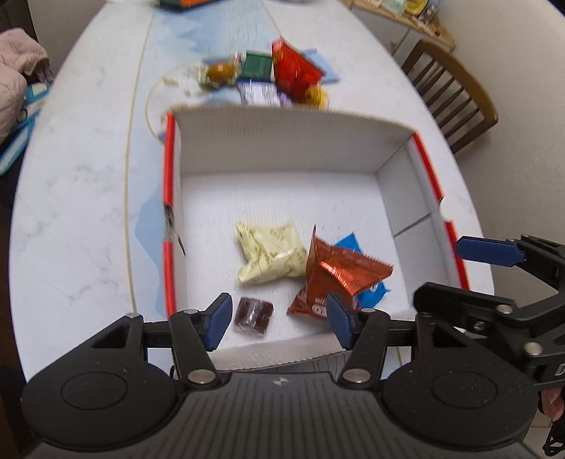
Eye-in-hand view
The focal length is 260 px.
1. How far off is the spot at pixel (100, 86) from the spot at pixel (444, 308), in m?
0.522
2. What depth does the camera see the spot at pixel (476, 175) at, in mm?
916
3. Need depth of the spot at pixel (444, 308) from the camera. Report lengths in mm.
111
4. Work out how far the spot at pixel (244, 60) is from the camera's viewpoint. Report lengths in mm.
395
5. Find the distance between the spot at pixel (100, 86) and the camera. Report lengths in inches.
12.5
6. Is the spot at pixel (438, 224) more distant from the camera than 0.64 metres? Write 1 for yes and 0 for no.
0
